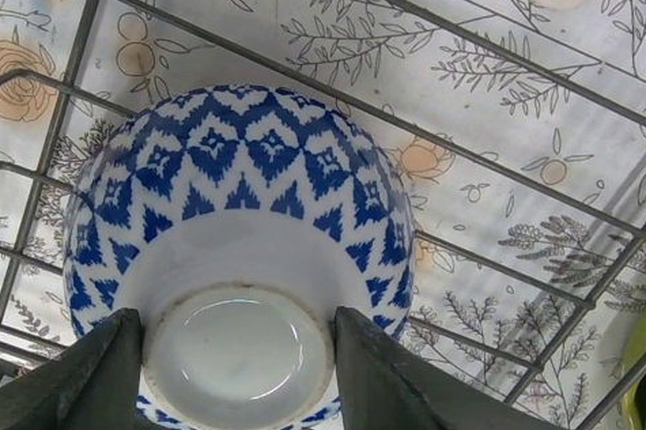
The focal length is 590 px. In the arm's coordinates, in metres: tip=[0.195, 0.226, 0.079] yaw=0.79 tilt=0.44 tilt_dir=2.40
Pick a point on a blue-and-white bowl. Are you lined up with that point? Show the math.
Blue-and-white bowl: pixel (241, 211)
Where the gripper would land: (237, 321)
Gap right in the image ≈ 0.001 m
Gap up in the image ≈ 0.030 m
Image right, in the arm's axes = (cos(yaw), sin(yaw)) = (cos(0.79), sin(0.79)) = (0.704, 0.710)
Image up, in the arm's axes = (-sin(yaw), cos(yaw)) = (-0.710, 0.704)
Move = gap right × image right + gap up × image up = 0.001 × (0.704, 0.710) + 0.030 × (-0.710, 0.704) = (-0.021, 0.022) m
Target = tip + move = (0.195, 0.226) + (-0.021, 0.022) = (0.174, 0.248) m
Length of the move = √((-0.021)² + 0.022²) = 0.030 m
Lined up (within 0.02 m)? 0.030 ≥ 0.02, so no
